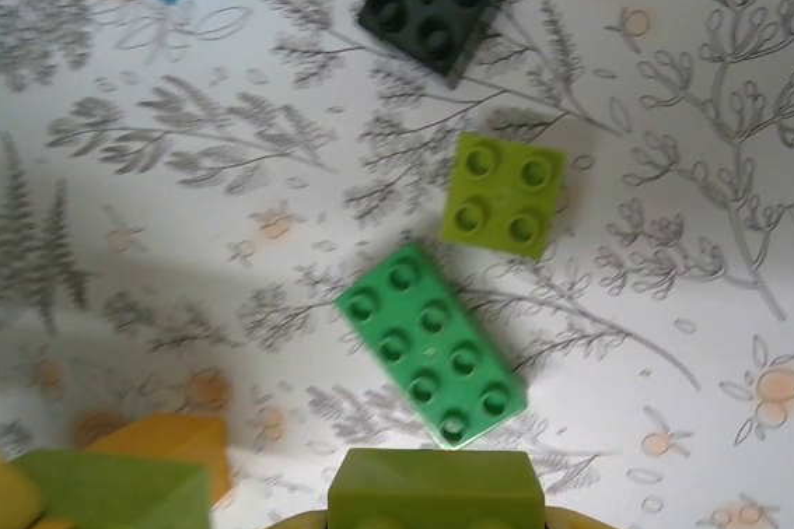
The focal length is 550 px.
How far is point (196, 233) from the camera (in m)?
0.198
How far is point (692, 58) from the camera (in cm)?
15.9
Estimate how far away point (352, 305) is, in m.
0.172
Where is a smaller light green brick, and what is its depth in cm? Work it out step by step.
Location: (503, 184)
Endpoints: (492, 248), (513, 142)
Apparent size = sqrt((513 - 492)^2 + (248 - 142)^2) = 108 px
Actual size: about 3.0 cm
Distance = focal length * actual size / apparent size = 550 * 3.0 / 108 = 15.3 cm
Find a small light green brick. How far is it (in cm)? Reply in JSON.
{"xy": [136, 512], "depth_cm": 14.0}
